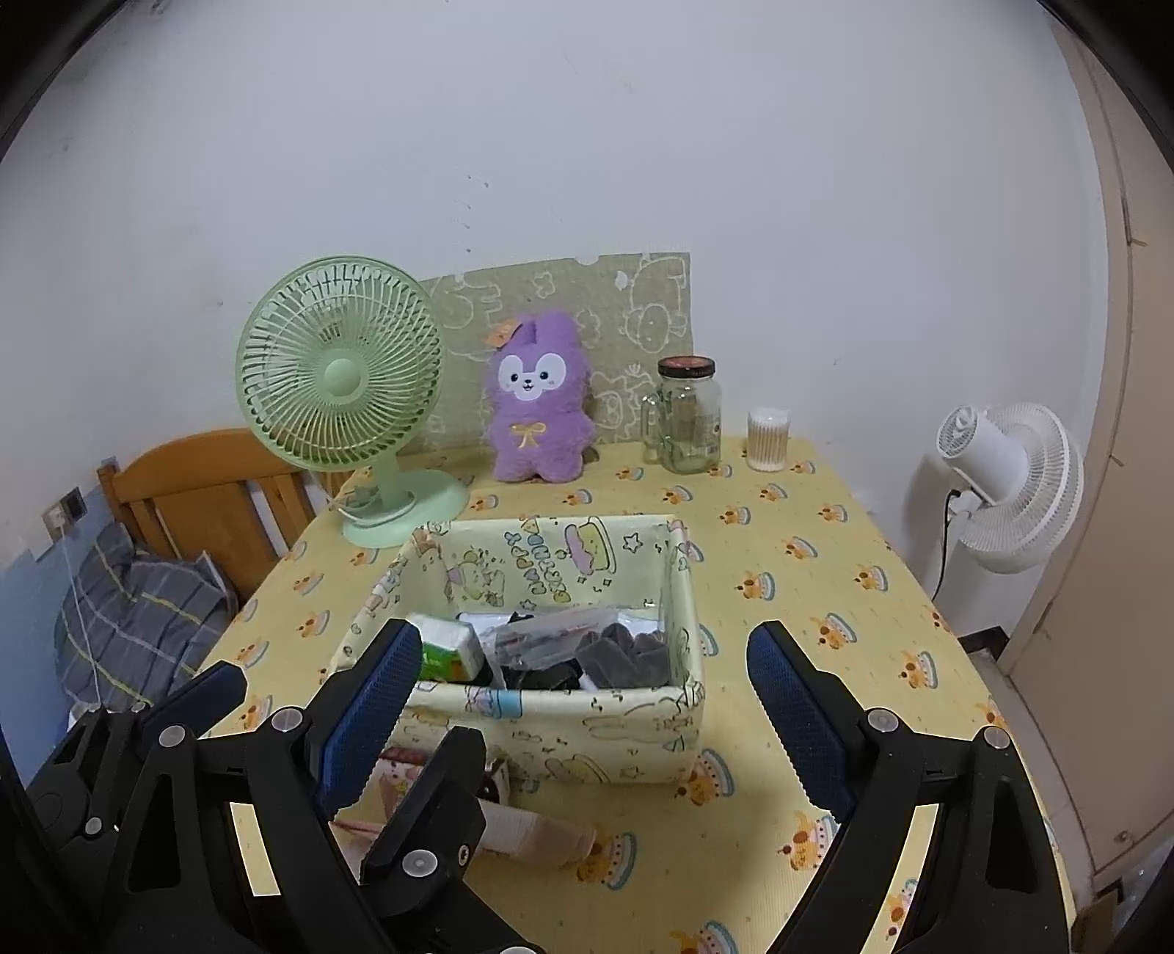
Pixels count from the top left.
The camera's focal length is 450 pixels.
Along the camera's viewing axis, the green desk fan located at (340, 352) is 13.8 inches out.
The width of the purple plush rabbit located at (540, 428) is 4.9 inches.
The segment joining the green desk fan located at (340, 352) and the fabric storage box located at (536, 561) has a length of 10.2 inches.
